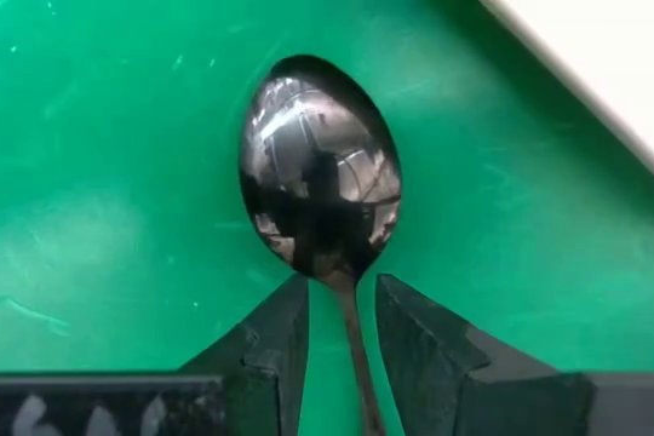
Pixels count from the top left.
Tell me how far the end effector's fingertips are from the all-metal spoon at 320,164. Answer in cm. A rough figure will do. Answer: 4 cm
